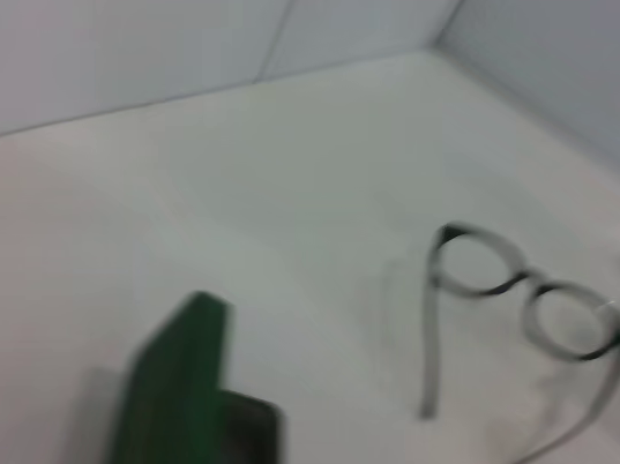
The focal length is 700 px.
Quick one: how much further out is pixel (470,188) than pixel (337,344)? Measure in m. 0.218
Along the optical axis, what's the offset from pixel (380,177) to pixel (612,95)? Measure in m. 0.262
What's the distance to pixel (259,373) from the camera position? Measure in m. 0.383
Pixel (248,111) closer than pixel (126,287)? No.
How far is pixel (612,95) away from pixel (337,344)? Measure in m. 0.595
distance pixel (126,287) and pixel (259,373)
Measure in m. 0.088
